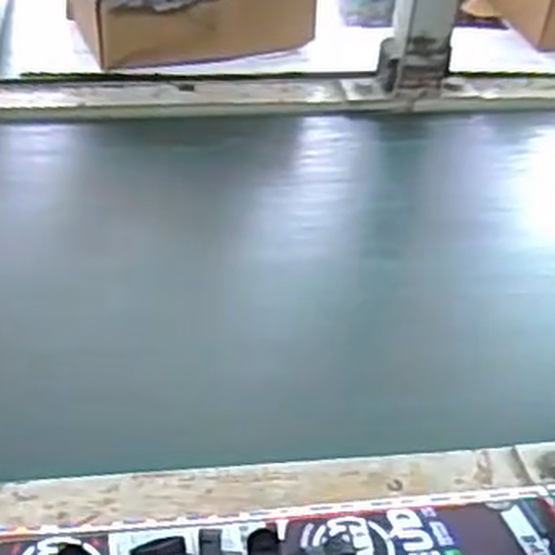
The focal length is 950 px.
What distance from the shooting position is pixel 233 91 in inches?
34.21

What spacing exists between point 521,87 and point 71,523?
634 millimetres

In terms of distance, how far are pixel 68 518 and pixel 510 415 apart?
43.1 cm

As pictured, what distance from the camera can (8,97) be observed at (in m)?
0.820

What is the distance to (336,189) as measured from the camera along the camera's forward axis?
896 mm

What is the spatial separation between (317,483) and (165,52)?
1.554ft

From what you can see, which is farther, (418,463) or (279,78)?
(279,78)

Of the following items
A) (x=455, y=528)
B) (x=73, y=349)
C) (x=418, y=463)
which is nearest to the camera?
(x=455, y=528)

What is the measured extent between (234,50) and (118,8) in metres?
0.108

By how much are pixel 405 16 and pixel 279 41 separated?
11.3cm

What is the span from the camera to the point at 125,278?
33.98 inches

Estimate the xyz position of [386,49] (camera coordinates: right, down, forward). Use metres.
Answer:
(0.094, -0.197, 0.886)

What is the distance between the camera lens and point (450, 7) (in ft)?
2.735

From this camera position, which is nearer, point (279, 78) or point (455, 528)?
point (455, 528)

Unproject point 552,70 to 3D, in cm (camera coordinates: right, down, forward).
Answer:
(26.2, -19.3, 97.3)

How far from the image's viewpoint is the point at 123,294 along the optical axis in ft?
2.833

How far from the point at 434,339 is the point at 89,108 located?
36.1 centimetres

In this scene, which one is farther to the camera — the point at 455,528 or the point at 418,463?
the point at 418,463

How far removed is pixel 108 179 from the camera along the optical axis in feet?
2.752

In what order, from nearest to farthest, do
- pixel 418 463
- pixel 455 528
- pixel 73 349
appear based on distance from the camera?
pixel 455 528 < pixel 418 463 < pixel 73 349

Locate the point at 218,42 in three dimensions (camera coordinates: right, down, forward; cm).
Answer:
(-5.3, -19.9, 85.9)

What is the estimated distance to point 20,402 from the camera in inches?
32.24

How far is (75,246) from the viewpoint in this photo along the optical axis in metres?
0.837
